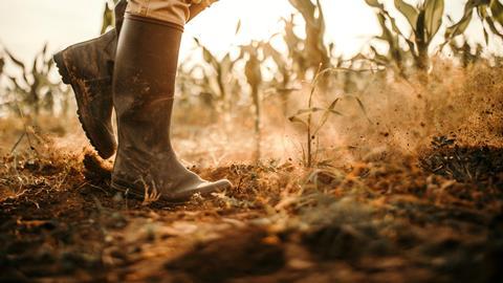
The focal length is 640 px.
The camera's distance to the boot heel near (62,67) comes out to 1.64 metres.
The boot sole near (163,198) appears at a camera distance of 1.53 metres.
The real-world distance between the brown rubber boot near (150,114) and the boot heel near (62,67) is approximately 0.30 metres.
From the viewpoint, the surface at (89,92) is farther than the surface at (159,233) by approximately 0.48 metres.
